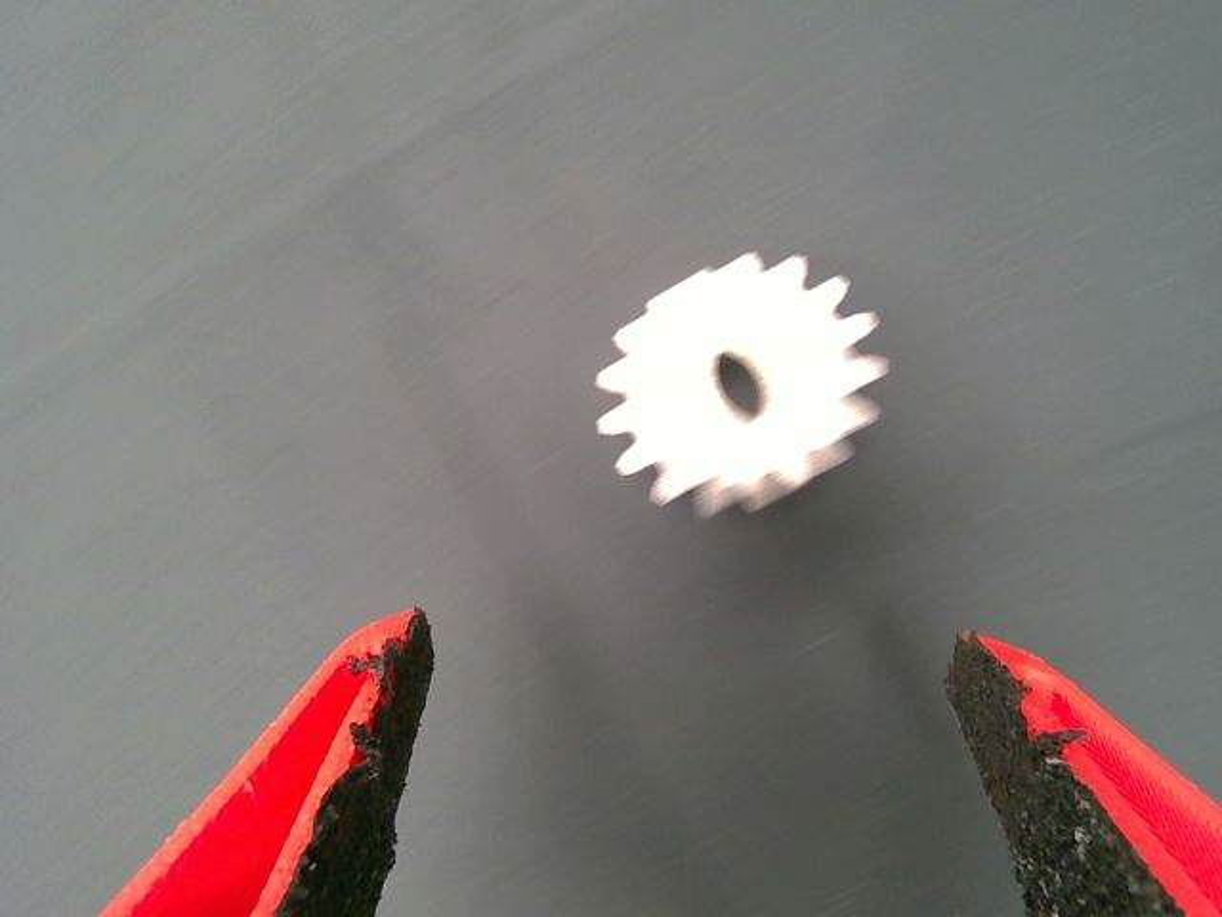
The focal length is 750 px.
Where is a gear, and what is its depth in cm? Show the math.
Position in the image: (745, 314)
Edge pixels: (682, 281), (799, 485)
Size in pixels = √((799 − 682)² + (485 − 281)²) = 235 px
Physical size ≈ 4.0 cm
Distance from the camera = focal length × physical size ÷ size in pixels = 750 × 4.0 ÷ 235 = 12.8 cm
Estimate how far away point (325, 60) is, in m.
0.162
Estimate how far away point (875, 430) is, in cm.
14.7
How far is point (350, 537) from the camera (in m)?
0.156
